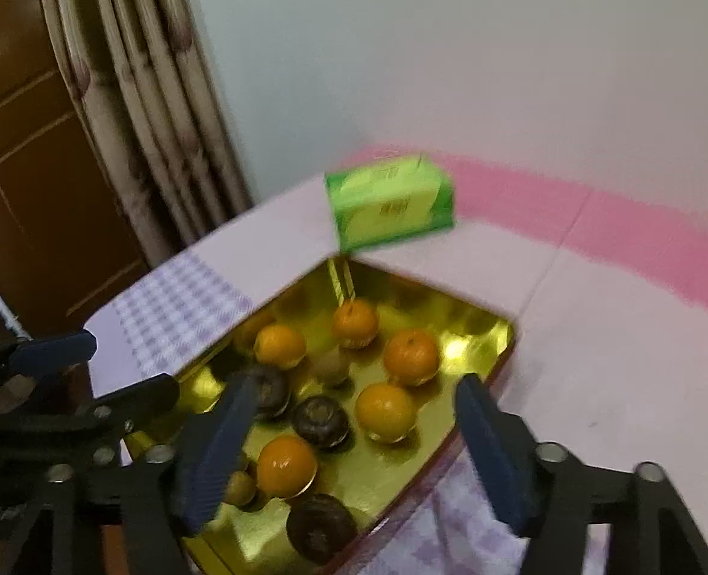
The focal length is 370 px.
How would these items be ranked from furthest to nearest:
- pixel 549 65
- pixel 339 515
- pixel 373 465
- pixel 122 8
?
pixel 122 8
pixel 549 65
pixel 373 465
pixel 339 515

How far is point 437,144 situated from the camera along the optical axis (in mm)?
569

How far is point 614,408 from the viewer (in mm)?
201

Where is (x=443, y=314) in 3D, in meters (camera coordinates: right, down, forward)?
(0.067, 0.020, 0.274)

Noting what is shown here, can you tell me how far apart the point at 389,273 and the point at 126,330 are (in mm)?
318

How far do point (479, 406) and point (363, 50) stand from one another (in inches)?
24.98

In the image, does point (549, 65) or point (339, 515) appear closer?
point (339, 515)

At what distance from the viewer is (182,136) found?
1007mm

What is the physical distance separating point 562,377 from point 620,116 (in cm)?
32.8

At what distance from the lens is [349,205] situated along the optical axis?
0.37m

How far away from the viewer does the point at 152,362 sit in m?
0.33

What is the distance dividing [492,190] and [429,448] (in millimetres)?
358

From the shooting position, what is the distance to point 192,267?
45.8 cm

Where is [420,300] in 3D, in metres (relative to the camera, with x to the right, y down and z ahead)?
(0.051, 0.010, 0.284)

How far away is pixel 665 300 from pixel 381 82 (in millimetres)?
538

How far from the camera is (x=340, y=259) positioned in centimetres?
32.1

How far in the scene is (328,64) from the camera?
627mm

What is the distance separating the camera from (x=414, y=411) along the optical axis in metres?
0.22

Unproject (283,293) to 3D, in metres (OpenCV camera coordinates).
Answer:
(-0.057, 0.005, 0.298)

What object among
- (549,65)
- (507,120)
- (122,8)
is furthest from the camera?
(122,8)

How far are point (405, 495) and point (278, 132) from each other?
918 millimetres

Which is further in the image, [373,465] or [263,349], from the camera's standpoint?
[263,349]

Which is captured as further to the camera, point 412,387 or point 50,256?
point 50,256
